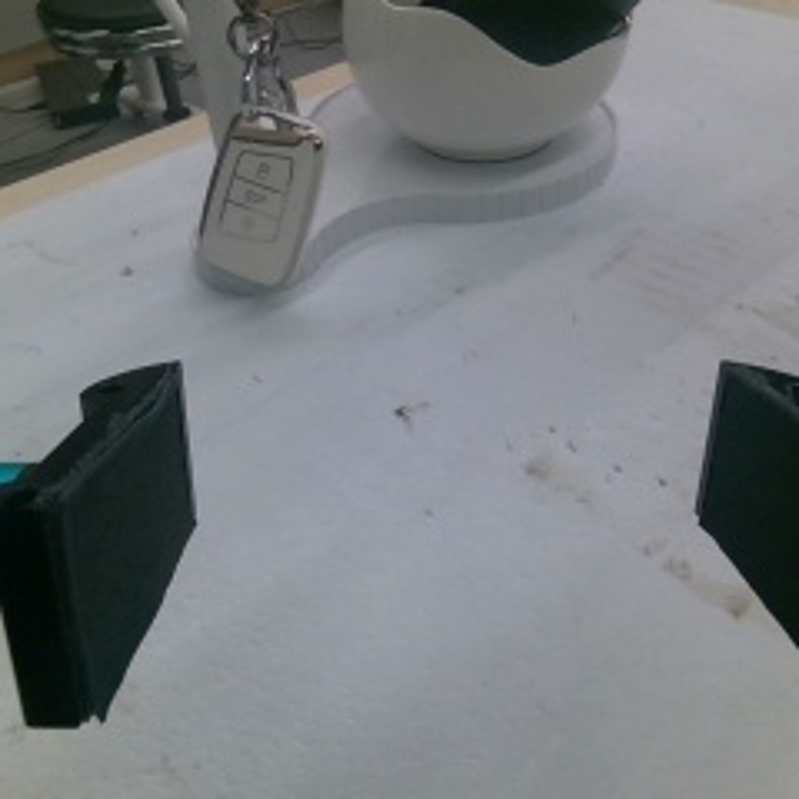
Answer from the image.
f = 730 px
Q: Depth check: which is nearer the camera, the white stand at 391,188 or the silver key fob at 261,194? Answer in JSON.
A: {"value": "silver key fob"}
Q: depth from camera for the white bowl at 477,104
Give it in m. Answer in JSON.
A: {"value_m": 0.312}
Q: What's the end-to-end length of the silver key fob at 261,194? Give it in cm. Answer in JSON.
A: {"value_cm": 6.8}
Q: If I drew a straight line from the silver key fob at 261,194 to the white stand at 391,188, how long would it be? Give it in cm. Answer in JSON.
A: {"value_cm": 7.8}
